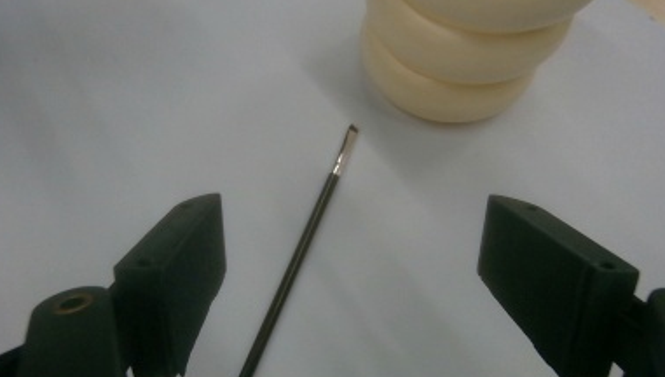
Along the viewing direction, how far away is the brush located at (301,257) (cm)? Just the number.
19.1
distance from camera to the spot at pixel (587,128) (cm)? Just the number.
23.4
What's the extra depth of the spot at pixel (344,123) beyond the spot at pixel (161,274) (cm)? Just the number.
16.4
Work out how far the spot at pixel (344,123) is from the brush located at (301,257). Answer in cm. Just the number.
8.5
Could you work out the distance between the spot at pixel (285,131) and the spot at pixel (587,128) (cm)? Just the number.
18.2
